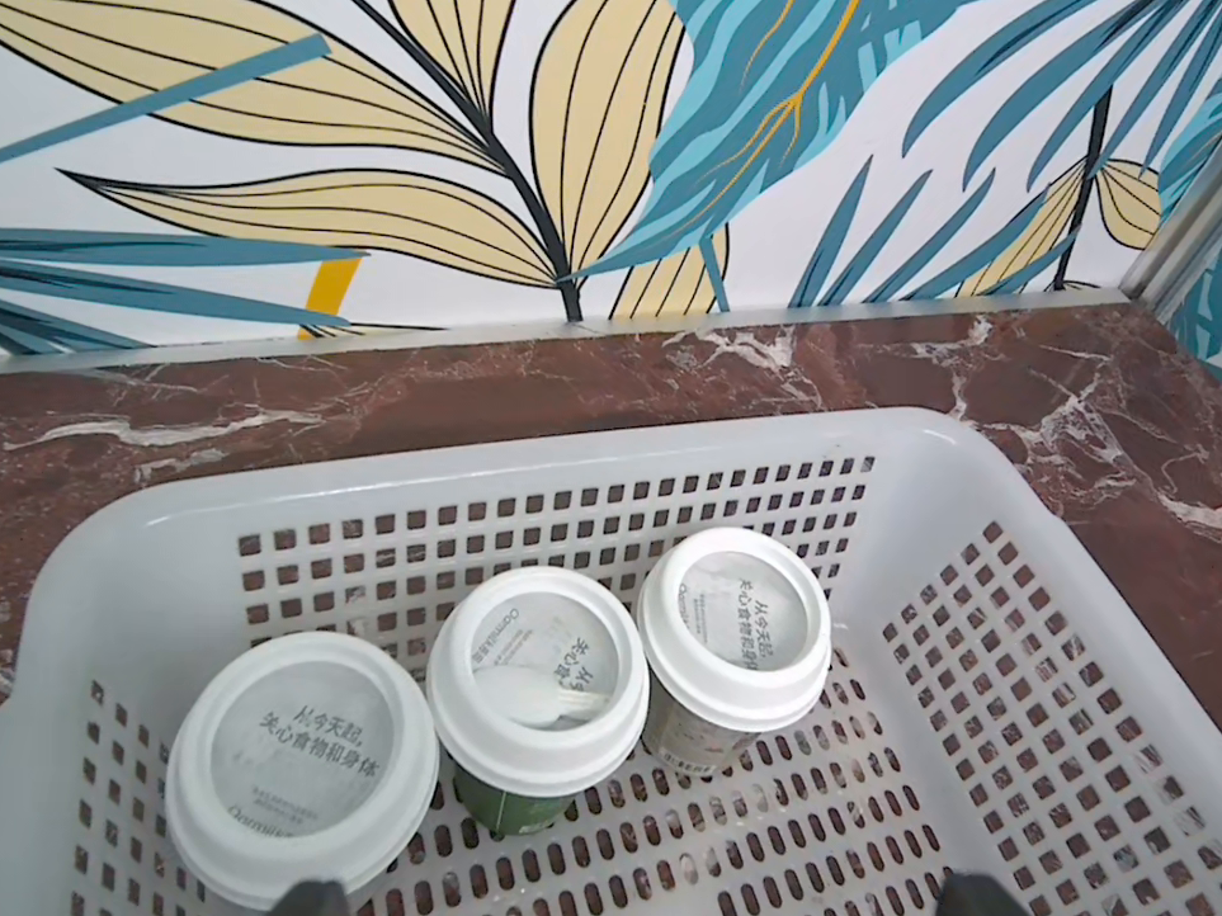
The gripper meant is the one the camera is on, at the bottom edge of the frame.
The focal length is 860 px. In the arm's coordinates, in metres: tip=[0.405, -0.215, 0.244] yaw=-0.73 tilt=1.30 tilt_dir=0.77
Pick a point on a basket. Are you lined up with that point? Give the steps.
Basket: at (1135, 831)
Going straight down, the gripper lands: below the picture
Offset right in the picture ≈ 0.218 m
Offset up in the picture ≈ 0.093 m
Picture right, in the arm's axes = (cos(yaw), sin(yaw)) = (cos(-0.73), sin(-0.73)) = (0.745, -0.667)
Picture up, in the arm's axes = (-sin(yaw), cos(yaw)) = (0.667, 0.745)
Move = offset right × picture right + offset up × picture up = 0.218 × (0.745, -0.667) + 0.093 × (0.667, 0.745) = (0.224, -0.076) m
Target = tip + move = (0.405, -0.215) + (0.224, -0.076) = (0.629, -0.291) m
Length of the move = √(0.224² + (-0.076)²) = 0.237 m
Lined up (within 0.02 m)? 0.237 ≥ 0.02, so no
